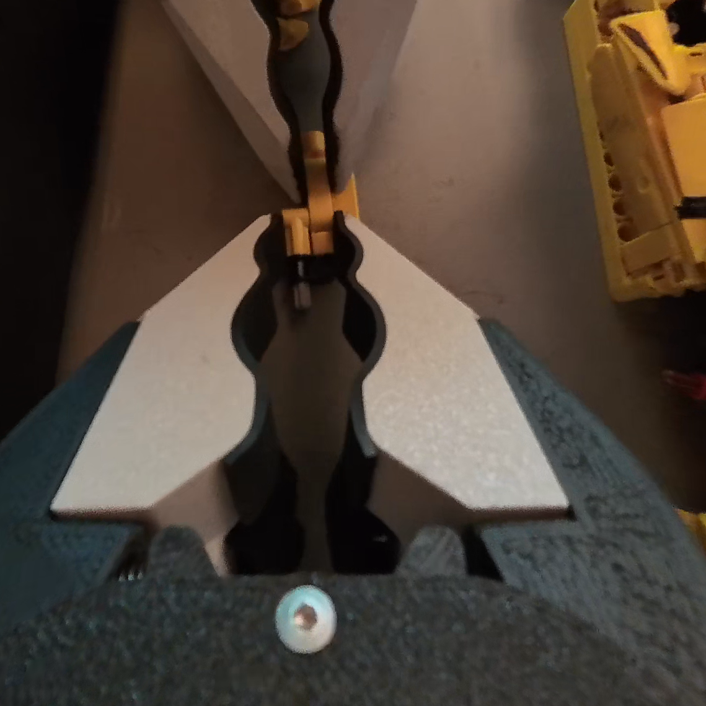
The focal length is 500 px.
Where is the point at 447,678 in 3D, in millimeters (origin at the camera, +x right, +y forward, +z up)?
(8, 52, -29)

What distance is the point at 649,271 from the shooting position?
141 mm

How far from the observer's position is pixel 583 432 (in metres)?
0.079

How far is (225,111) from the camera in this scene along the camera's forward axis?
0.498ft

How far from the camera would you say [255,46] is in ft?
0.358

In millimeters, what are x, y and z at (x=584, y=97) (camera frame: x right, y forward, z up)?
(75, 157, 84)

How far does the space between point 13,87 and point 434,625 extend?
0.166 metres

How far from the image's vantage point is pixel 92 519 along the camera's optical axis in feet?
0.213

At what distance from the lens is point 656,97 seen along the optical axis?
0.126 meters

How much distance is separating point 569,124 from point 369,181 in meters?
0.070

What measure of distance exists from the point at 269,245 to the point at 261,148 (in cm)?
3.4

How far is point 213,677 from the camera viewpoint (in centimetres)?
5.0

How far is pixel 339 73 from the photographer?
4.69 inches

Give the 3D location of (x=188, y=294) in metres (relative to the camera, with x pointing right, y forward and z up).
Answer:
(-0.034, 0.099, 0.013)

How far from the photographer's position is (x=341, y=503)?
145mm
